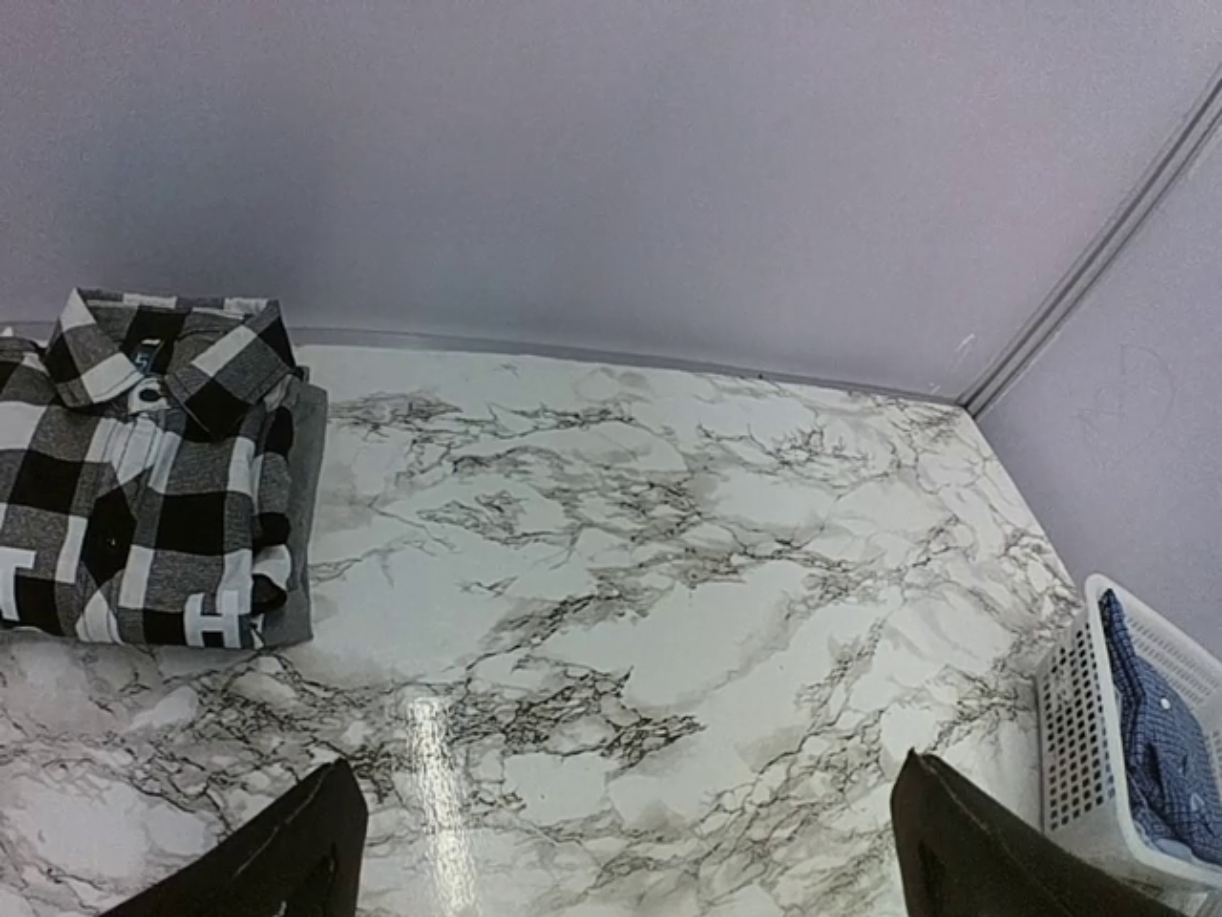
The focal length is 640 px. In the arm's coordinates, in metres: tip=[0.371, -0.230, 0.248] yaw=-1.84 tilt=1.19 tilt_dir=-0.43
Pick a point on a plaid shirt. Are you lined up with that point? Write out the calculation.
Plaid shirt: pixel (146, 425)
Where the gripper would land, going straight down: (450, 892)
Offset right in the picture ≈ -0.210 m
Offset up in the picture ≈ 0.185 m
Picture right, in the arm's axes = (cos(yaw), sin(yaw)) = (cos(-1.84), sin(-1.84)) = (-0.266, -0.964)
Picture up, in the arm's axes = (-sin(yaw), cos(yaw)) = (0.964, -0.266)
Move = offset right * picture right + offset up * picture up = -0.210 * (-0.266, -0.964) + 0.185 * (0.964, -0.266) = (0.234, 0.153) m
New position = tip + move = (0.371, -0.230) + (0.234, 0.153) = (0.605, -0.077) m
Distance to move = sqrt(0.234^2 + 0.153^2) = 0.280 m
Lined up (within 0.02 m)? 0.280 >= 0.02, so no
